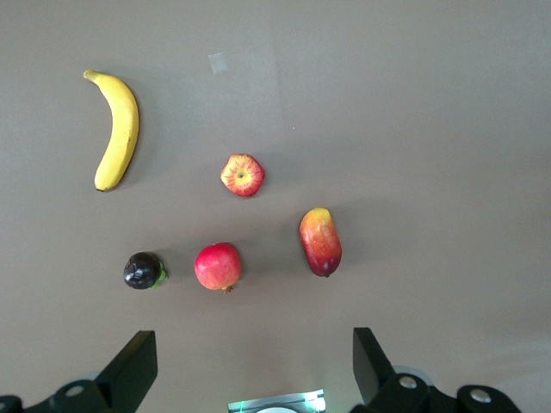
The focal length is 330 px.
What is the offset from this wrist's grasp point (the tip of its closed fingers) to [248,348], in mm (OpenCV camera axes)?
(-48, 210, 488)

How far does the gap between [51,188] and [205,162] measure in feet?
0.887

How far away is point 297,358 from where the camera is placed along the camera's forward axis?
66.2 cm

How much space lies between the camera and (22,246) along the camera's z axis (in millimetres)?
589

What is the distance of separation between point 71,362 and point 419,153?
764 millimetres

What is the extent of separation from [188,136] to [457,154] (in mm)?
470

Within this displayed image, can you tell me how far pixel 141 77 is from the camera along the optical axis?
1.768ft

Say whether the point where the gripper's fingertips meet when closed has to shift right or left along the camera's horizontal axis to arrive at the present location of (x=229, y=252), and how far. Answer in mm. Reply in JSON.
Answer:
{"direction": "left", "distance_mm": 73}

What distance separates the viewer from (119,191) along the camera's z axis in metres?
0.576

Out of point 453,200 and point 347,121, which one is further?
point 453,200

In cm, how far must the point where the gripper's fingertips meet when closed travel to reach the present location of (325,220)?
40.7

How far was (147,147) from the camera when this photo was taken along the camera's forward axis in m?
0.563

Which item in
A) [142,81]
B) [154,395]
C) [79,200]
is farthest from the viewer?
[154,395]

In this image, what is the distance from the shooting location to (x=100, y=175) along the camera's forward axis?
540 millimetres

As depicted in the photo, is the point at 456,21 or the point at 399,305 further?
the point at 399,305

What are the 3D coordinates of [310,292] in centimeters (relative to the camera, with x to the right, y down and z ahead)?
(6.1, 15.7, 63.3)

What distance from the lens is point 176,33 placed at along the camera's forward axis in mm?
528

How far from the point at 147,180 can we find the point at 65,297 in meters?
0.275

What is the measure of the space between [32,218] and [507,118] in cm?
85.1

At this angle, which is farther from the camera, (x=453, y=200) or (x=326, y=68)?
(x=453, y=200)

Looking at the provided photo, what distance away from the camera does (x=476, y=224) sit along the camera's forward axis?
0.619 metres

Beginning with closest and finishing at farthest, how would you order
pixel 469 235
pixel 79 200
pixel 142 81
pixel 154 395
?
pixel 142 81
pixel 79 200
pixel 469 235
pixel 154 395

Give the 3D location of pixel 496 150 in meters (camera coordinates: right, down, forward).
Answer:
(0.389, -0.107, 0.591)

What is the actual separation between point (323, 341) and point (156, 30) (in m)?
0.627

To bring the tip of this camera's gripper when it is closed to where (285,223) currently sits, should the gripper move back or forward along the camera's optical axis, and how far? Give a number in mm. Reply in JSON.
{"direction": "forward", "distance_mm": 437}

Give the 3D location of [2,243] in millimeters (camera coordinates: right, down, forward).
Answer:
(-489, 58, 586)

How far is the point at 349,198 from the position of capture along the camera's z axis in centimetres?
59.7
